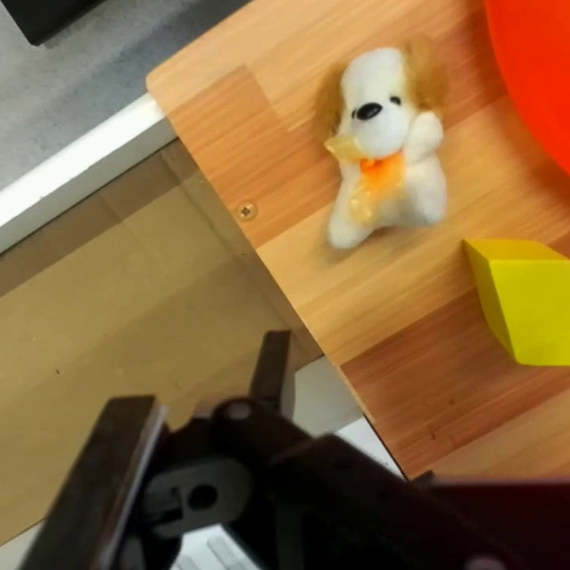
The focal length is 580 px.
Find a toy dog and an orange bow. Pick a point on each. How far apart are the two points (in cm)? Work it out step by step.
Toy dog: at (382, 142), depth ≈ 18.5 cm
Orange bow: at (381, 176), depth ≈ 19.3 cm
Difference across the image ≈ 0.9 cm
Depth difference = 19.3 - 18.5 = 0.8 cm
Straight-line distance = sqrt(difference across the image^2 + depth difference^2) = sqrt(0.9^2 + 0.8^2) = 1.2 cm
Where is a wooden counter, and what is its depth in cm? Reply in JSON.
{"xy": [402, 332], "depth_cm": 23.8}
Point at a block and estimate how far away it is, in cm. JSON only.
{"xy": [549, 312], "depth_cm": 16.0}
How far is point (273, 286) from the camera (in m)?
0.336
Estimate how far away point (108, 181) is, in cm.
29.9
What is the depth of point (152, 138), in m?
0.258
